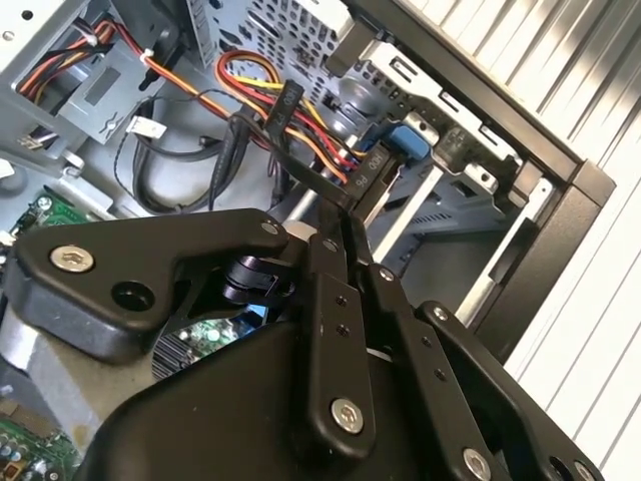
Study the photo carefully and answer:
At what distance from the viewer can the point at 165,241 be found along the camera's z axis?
8.3 cm

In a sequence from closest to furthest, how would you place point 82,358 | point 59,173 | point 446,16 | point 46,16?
point 82,358 < point 46,16 < point 59,173 < point 446,16

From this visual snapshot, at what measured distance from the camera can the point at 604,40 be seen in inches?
14.76

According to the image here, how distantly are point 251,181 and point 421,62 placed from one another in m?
0.183

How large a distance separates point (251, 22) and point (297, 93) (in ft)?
0.273

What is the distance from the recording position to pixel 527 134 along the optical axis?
166 millimetres

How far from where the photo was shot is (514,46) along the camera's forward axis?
0.359 metres

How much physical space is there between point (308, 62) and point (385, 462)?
0.661ft

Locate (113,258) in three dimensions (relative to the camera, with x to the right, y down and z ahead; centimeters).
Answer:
(-3.8, 0.3, 7.3)

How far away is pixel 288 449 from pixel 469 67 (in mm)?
158

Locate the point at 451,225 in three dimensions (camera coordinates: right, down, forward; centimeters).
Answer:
(7.8, -0.8, 23.5)

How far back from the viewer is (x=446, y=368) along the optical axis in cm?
8.8

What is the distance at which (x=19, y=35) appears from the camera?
14.3 cm

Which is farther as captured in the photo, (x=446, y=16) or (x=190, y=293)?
(x=446, y=16)

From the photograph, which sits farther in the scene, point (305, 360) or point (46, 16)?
point (46, 16)

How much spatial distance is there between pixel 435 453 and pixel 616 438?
1.394ft

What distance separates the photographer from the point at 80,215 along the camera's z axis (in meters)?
0.282

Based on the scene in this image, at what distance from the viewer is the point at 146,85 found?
248 millimetres

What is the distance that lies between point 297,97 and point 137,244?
0.109m

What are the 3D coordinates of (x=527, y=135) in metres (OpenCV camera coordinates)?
(0.087, -0.044, 0.166)

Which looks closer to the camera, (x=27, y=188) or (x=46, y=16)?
(x=46, y=16)

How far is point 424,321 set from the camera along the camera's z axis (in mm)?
112

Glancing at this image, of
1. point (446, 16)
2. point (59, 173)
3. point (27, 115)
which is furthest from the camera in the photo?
point (446, 16)
